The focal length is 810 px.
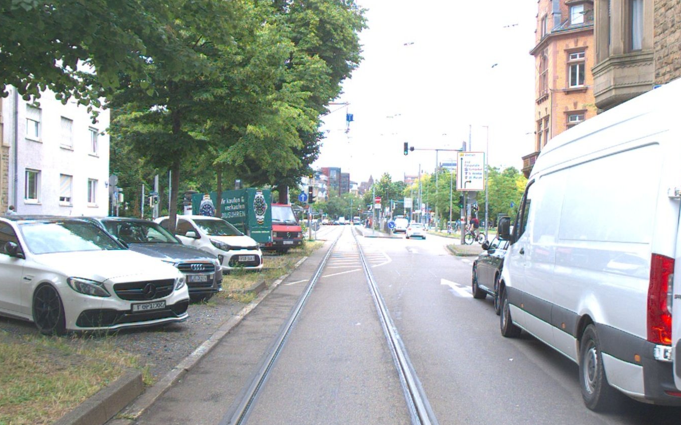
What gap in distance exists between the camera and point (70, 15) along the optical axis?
23.7ft

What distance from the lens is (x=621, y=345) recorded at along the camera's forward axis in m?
6.05

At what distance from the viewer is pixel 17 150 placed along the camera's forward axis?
122ft

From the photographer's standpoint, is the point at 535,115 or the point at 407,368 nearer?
the point at 407,368

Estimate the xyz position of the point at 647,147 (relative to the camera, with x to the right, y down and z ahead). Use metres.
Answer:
(2.32, -0.47, 6.07)

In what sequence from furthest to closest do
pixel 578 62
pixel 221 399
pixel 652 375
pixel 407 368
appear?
pixel 578 62 > pixel 407 368 > pixel 221 399 > pixel 652 375

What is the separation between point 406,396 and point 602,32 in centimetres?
1581

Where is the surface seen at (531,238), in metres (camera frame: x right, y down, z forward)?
(2.34, 0.30, 9.88)

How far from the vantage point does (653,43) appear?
18536mm

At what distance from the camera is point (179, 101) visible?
55.7 feet

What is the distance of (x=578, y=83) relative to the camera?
50.6 m

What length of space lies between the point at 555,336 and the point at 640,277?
8.73 ft

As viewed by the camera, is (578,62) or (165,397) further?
(578,62)

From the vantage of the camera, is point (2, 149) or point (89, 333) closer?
point (89, 333)

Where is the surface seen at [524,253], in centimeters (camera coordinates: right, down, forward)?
(229, 48, 1006)

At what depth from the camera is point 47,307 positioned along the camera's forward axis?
10271mm

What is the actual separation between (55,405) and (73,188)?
41.2 meters

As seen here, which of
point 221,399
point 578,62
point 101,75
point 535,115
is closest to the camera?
point 221,399

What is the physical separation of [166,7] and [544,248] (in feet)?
16.0

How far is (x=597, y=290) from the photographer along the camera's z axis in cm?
676

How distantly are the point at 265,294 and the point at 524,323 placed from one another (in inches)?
277

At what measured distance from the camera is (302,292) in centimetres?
1727

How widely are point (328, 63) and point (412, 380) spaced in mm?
26952
